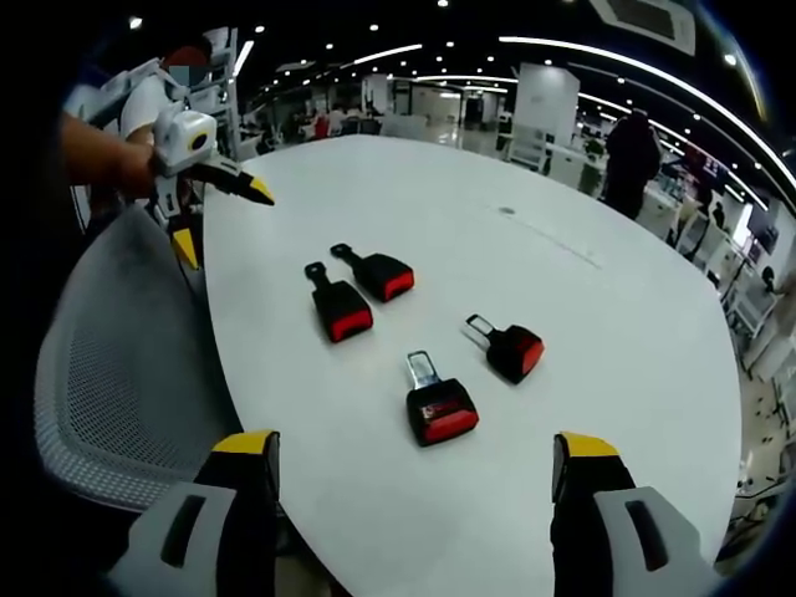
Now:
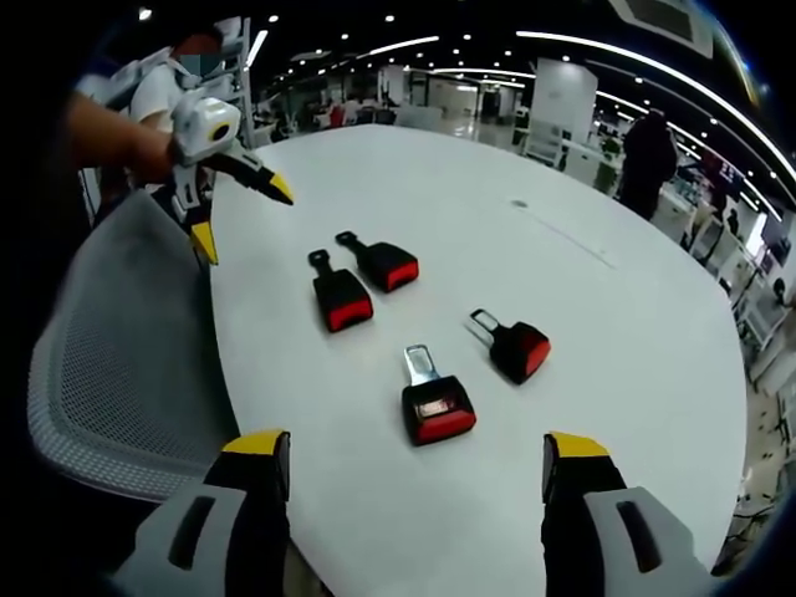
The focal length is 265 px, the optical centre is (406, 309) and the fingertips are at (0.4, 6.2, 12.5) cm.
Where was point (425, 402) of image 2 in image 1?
[430, 404]
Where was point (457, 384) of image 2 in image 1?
[458, 387]
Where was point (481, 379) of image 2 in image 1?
[480, 381]
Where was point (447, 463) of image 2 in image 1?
[451, 462]
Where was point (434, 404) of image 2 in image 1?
[439, 406]
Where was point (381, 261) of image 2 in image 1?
[377, 272]
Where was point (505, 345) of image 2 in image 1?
[501, 347]
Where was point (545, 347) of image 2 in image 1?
[539, 348]
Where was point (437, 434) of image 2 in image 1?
[442, 434]
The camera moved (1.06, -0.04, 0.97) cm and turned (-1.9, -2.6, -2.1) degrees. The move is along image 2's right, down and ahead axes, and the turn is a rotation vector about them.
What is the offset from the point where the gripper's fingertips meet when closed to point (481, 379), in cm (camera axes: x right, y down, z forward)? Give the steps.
Match in image 1: (480, 381)
Lens distortion: small
Corrected for the turn = (480, 381) rotated by (1.9, 2.6, 2.1) degrees = (490, 375)
Disparity in x = 490 - 481 = 9 px, too small to triangulate
Depth ≈ 23.5 cm
Right of the camera ≈ 7.1 cm
Down from the camera ≈ 6.6 cm
From the fingertips = (right, down, depth) - fingertips = (7.1, 6.6, 23.5) - (0.4, 6.2, 12.5) = (6.7, 0.4, 11.0) cm
Between the fingers? no
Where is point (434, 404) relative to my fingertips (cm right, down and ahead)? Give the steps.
Match in image 1: (439, 406)
Lens distortion: small
Corrected for the turn = (439, 406) rotated by (1.9, 2.6, 2.1) degrees = (447, 398)
Disparity in x = 447 - 434 = 13 px
Pixels from centre = 447 - 406 = 41 px
Depth = (focal length × move right - pixels from centre × move ahead) / disparity = (265 × 1.06 - 41 × 0.97) / 13 = (280.9 - 39.77) / 13 = 241.13 / 13 = 18.5 cm
Right of the camera ≈ 2.1 cm
Down from the camera ≈ 7.0 cm
From the fingertips = (right, down, depth) - fingertips = (2.1, 7.0, 18.5) - (0.4, 6.2, 12.5) = (1.7, 0.8, 6.0) cm
Between the fingers? no
